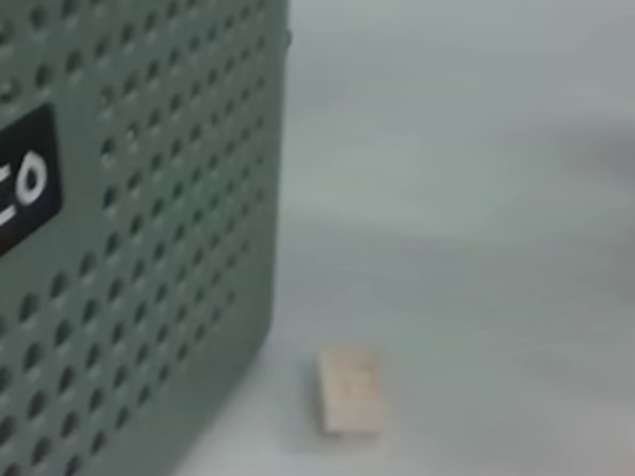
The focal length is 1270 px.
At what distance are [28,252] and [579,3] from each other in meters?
0.604

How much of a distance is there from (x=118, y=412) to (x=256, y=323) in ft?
0.296

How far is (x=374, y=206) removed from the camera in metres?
0.487

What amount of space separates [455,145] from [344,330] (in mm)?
173

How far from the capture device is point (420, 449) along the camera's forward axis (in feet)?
1.112

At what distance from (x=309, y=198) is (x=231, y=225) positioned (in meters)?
0.176

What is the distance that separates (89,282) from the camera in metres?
0.247

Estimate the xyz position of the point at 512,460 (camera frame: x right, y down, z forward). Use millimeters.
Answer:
(49, 57, 337)

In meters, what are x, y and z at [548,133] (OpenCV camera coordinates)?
(0.099, -0.045, 0.565)

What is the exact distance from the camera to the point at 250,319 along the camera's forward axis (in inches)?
13.63

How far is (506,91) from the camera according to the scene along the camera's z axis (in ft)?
2.031

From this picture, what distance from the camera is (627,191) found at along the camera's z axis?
1.661 ft

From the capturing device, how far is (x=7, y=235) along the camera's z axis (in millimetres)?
217

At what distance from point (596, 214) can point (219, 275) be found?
213 millimetres

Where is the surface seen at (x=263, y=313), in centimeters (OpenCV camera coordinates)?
(-1.5, 2.1, 36.0)

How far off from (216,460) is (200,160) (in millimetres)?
86

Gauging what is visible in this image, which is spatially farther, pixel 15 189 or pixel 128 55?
pixel 128 55

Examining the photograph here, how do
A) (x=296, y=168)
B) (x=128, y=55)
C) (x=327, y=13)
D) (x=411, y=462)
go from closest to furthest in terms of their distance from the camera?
(x=128, y=55) < (x=411, y=462) < (x=296, y=168) < (x=327, y=13)

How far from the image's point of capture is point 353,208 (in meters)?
0.484

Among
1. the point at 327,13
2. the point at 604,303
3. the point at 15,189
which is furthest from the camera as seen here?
the point at 327,13

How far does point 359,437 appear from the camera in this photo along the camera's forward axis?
34.3cm

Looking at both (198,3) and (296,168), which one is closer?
(198,3)

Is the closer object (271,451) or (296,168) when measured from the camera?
(271,451)
